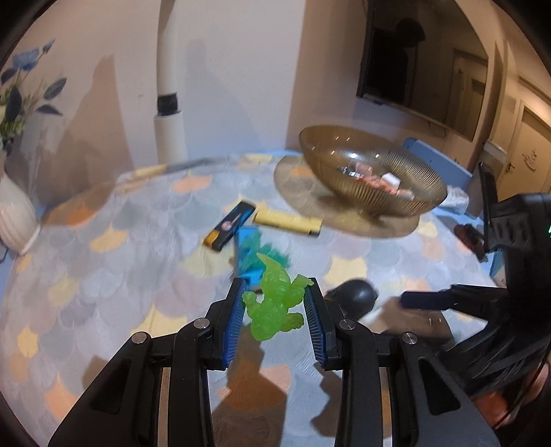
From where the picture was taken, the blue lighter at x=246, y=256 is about 0.20 meters away.
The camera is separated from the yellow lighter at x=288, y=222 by 0.25 meters.
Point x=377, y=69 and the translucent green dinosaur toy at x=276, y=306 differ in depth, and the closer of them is the translucent green dinosaur toy at x=276, y=306.
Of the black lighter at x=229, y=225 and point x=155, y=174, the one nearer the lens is the black lighter at x=229, y=225.
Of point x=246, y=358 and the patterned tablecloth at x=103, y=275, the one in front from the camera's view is point x=246, y=358.
